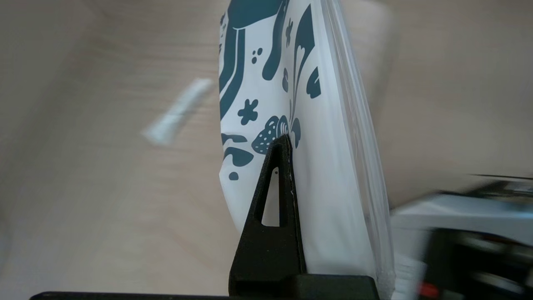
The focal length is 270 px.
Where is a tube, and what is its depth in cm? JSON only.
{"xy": [177, 114], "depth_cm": 25.7}
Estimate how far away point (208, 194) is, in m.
0.215
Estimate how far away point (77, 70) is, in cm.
33.1
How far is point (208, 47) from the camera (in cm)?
28.0
